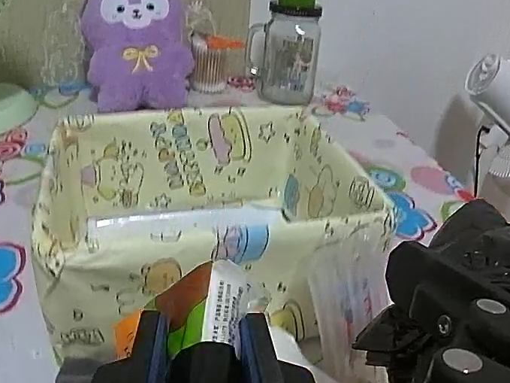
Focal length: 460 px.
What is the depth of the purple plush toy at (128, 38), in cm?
61.0
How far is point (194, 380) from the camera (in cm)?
9.7
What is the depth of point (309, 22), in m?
0.56
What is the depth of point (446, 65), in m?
0.80
